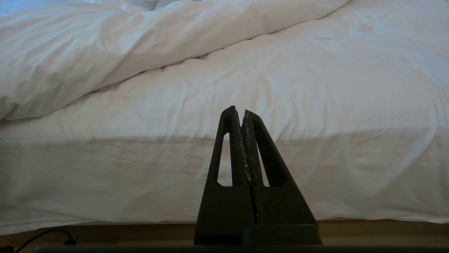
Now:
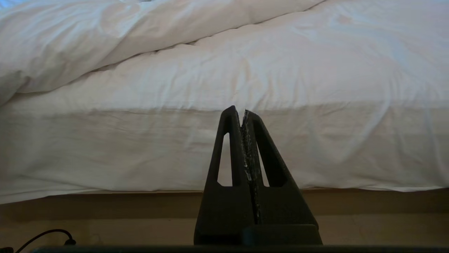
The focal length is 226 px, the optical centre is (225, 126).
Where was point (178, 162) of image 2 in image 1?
[188, 194]
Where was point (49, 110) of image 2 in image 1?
[41, 139]
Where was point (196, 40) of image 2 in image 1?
[207, 53]
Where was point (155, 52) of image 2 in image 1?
[162, 68]
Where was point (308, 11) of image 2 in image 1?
[325, 18]
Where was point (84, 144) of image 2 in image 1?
[82, 174]
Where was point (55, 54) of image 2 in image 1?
[47, 76]
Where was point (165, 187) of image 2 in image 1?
[173, 219]
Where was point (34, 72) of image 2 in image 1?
[22, 98]
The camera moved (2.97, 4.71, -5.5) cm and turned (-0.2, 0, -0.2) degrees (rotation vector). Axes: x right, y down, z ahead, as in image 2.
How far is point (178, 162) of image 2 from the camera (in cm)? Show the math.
In image 1: (188, 194)
Lens distortion: small
With the camera's turn undone = (188, 194) rotated by (0.2, 0, 0.2) degrees = (188, 193)
Disparity in y = 193 − 162 = 31 px
Pixels from centre = 193 − 126 = 67 px
Depth = (focal length × move down − pixels from centre × move ahead) ÷ disparity = (226 × 4.71 − 67 × (-5.5)) ÷ 31 = (1064.46 − (-368.5)) ÷ 31 = 1432.96 ÷ 31 = 46.2 cm
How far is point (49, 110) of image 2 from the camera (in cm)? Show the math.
In image 1: (41, 139)
Lens distortion: small
With the camera's turn undone = (41, 139) rotated by (0.2, 0, 0.2) degrees = (41, 138)
Disparity in y = 138 − 110 = 28 px
Pixels from centre = 138 − 126 = 12 px
Depth = (focal length × move down − pixels from centre × move ahead) ÷ disparity = (226 × 4.71 − 12 × (-5.5)) ÷ 28 = (1064.46 − (-66)) ÷ 28 = 1130.46 ÷ 28 = 40.4 cm
